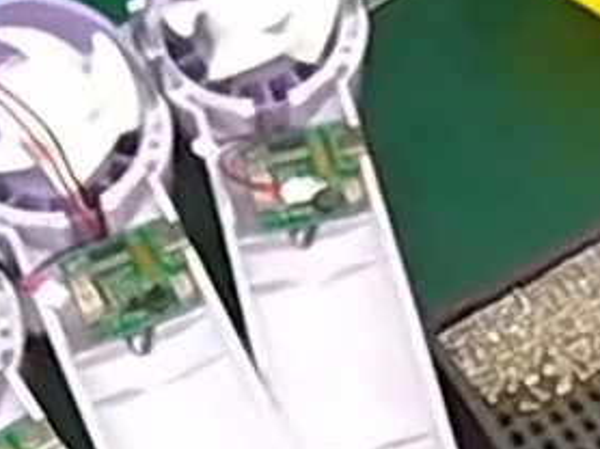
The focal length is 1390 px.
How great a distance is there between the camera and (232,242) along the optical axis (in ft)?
1.196

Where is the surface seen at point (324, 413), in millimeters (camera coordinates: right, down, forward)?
(6, 48, 353)

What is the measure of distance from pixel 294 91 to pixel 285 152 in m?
0.021

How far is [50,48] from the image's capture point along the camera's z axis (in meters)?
0.373

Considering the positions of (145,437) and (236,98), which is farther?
(236,98)

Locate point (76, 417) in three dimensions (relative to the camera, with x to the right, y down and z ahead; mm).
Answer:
(-55, 47, 337)

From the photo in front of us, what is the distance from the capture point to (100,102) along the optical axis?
0.367m

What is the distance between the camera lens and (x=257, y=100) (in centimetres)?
38.7

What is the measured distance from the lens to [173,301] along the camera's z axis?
1.153 ft

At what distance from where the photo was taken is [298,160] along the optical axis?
1.231 ft

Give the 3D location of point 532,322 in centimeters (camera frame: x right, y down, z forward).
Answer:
(6.0, 2.6, 36.6)

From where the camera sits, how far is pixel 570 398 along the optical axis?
359mm

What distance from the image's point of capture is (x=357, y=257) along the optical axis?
0.366 m

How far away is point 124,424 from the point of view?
13.27 inches

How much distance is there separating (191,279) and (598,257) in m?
0.109

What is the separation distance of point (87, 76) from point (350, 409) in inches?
4.37

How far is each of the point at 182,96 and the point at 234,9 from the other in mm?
27

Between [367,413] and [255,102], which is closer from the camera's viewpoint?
[367,413]

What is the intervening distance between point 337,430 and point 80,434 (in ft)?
0.211

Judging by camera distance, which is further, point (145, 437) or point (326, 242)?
point (326, 242)

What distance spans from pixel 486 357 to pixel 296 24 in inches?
3.98
